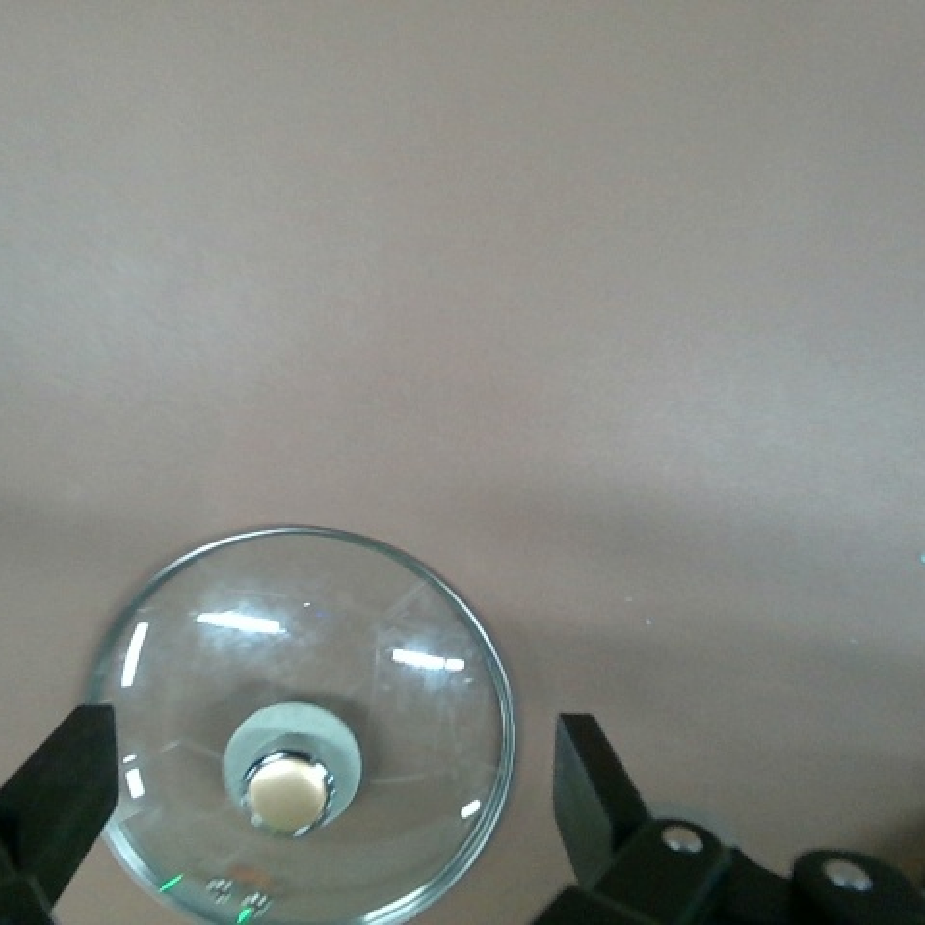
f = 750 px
What's the sideways correction so the jaws line up with the lid at <299, 723>?
Looks like 3.2 cm to the left.
What distance along the pointing axis separates the jaws from the lid at <299, 723>?
Around 20.4 cm to go.
